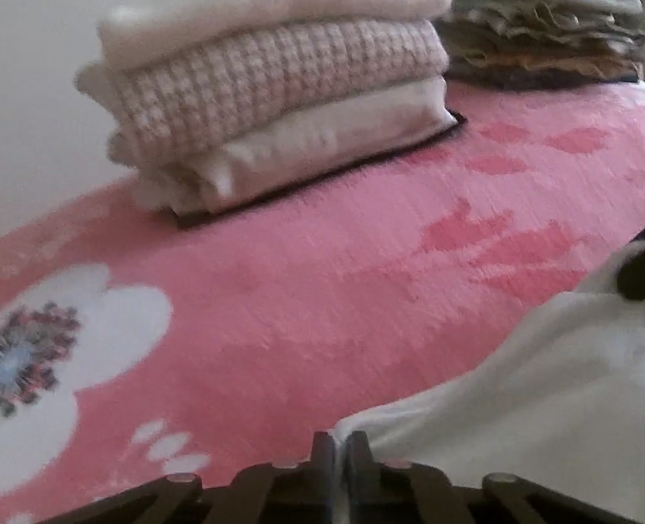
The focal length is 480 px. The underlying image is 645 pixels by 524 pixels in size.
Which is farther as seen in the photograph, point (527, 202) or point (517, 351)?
point (527, 202)

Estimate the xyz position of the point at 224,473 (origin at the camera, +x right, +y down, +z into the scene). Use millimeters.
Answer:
(-40, 84, 176)

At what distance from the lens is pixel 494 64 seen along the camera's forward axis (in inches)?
20.39

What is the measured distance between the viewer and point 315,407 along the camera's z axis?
0.645 feet

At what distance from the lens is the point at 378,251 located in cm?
29.1

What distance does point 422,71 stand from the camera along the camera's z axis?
399mm

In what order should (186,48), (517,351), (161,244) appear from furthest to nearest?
(161,244) > (186,48) > (517,351)

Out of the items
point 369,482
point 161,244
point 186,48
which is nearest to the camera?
point 369,482

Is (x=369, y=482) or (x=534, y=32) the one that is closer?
(x=369, y=482)

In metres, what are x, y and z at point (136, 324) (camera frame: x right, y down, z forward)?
(-0.116, 0.036, 0.280)

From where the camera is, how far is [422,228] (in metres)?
0.307

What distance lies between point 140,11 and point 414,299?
0.269 metres

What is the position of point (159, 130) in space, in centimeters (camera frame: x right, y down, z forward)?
(-11.8, -9.8, 32.5)

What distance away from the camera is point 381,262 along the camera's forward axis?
28.1 cm

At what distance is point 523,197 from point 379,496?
0.951 feet

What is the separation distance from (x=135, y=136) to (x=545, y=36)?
439 mm

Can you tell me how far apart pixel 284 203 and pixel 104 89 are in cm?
17.3

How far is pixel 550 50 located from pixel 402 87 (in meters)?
0.232

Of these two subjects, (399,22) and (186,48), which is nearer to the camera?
(186,48)

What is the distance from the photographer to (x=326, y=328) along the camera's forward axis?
239 mm

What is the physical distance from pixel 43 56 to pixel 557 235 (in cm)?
128.0

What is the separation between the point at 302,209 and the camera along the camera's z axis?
1.199 feet

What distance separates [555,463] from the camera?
13.1 cm
